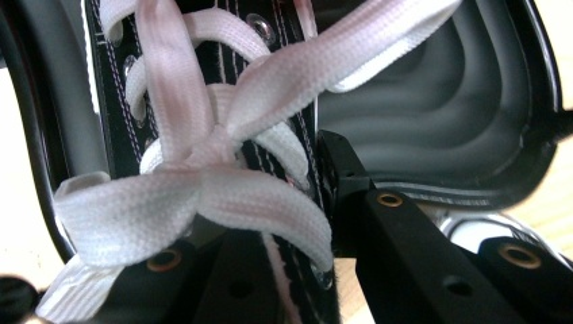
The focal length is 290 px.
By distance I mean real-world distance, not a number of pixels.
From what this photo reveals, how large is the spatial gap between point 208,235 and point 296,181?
0.104 ft

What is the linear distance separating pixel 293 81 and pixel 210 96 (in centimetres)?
2.6

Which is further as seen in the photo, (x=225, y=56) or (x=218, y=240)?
(x=225, y=56)

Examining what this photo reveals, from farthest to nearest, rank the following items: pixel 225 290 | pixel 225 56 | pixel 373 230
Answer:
pixel 225 56 > pixel 373 230 > pixel 225 290

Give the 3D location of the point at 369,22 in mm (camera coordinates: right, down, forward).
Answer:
(21, -35, 72)

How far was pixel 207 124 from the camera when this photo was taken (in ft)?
0.259

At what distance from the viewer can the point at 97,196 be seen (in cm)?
6.1

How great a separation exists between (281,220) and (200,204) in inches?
0.78

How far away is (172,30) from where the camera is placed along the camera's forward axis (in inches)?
3.39

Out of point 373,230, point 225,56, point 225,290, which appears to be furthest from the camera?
point 225,56

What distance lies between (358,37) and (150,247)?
7.0 centimetres

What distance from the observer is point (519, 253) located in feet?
0.198

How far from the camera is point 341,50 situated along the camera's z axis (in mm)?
73

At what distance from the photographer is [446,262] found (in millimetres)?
56

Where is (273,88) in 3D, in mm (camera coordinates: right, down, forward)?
(-3, -19, 76)

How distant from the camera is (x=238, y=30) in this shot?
94 millimetres

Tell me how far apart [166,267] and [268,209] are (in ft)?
0.083

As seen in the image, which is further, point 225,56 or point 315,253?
point 225,56

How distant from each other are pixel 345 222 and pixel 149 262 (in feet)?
0.171

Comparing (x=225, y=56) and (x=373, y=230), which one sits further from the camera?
(x=225, y=56)

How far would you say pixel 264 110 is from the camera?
7.8cm

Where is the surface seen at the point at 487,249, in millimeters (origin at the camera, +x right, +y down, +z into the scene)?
(43, 19, 61)

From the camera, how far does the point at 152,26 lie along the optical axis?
86 mm
